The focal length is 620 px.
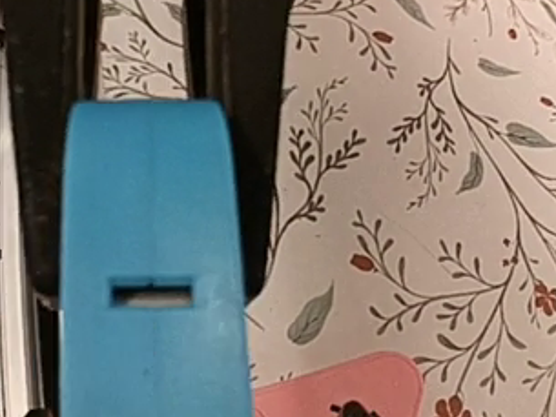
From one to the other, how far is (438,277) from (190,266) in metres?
0.233

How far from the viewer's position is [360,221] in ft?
0.922

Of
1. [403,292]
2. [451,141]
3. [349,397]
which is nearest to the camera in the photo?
[349,397]

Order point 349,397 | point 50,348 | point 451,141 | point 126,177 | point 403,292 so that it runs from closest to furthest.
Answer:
point 126,177
point 349,397
point 50,348
point 403,292
point 451,141

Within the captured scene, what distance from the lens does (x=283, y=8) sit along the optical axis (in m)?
0.074

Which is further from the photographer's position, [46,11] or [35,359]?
[35,359]

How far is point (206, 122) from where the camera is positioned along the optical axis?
6.5 centimetres

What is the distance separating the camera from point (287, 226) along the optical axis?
0.276 metres

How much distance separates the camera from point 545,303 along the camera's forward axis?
27.2cm

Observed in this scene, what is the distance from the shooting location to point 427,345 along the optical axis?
25.8cm

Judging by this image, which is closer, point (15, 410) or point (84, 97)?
point (84, 97)

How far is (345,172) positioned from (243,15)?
22.2 centimetres

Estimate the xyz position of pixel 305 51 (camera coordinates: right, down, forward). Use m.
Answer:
(0.015, -0.082, 0.322)

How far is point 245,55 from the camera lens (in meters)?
0.073

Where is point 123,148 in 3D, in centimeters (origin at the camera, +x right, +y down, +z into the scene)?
(-1.6, -0.6, 6.2)

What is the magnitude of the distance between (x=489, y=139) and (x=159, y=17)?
0.188 meters

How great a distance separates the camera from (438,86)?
1.052 feet

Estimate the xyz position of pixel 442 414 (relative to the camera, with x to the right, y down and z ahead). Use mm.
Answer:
(69, 86, 246)

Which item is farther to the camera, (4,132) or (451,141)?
(451,141)

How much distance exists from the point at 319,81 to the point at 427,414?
170mm

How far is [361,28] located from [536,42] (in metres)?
0.111

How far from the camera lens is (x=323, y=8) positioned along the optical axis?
33.7 cm

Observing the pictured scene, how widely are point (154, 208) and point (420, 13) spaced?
0.321 meters
